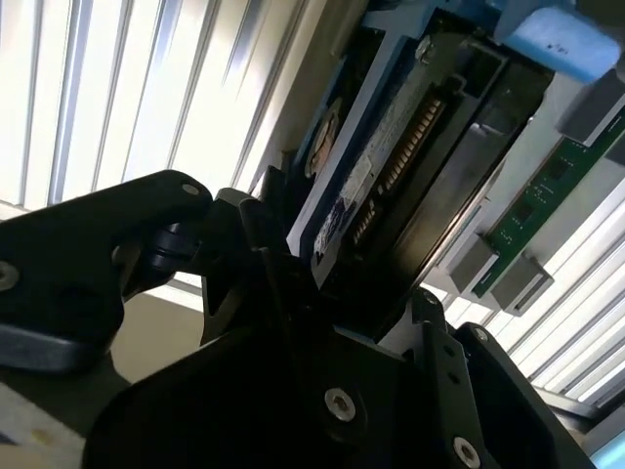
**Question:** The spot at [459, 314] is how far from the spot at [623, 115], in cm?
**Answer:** My estimate is 17.2 cm.

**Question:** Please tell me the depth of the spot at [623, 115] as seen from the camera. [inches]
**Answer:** Around 7.6 in.

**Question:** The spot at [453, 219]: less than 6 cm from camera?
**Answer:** No.

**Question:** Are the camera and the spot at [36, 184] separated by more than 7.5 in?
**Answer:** Yes.

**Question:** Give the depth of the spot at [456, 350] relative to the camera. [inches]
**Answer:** 3.9 in or so.

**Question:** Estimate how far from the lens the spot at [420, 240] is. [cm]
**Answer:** Its depth is about 9.4 cm.

